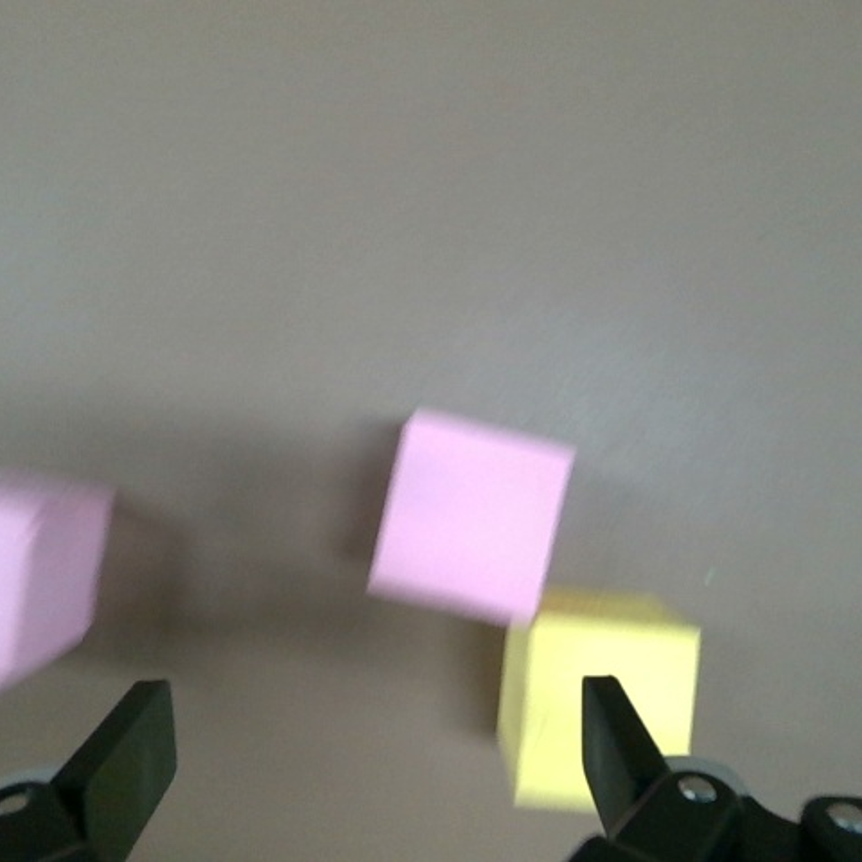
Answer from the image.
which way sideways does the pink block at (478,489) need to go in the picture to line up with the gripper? Left.
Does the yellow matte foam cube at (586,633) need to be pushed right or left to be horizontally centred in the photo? Left.
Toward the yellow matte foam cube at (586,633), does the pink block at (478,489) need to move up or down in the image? Down.
